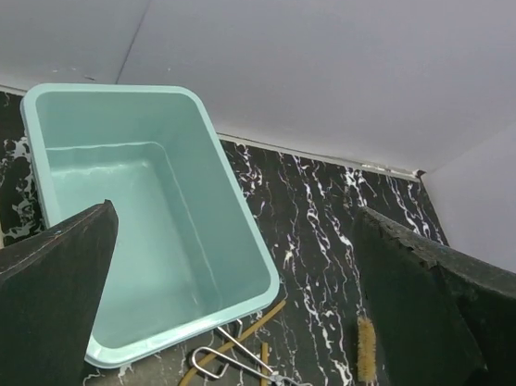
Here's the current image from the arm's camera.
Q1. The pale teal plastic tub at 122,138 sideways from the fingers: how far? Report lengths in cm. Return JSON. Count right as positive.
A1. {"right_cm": -15.4}

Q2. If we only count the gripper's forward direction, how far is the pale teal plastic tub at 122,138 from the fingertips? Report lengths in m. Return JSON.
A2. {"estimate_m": 0.297}

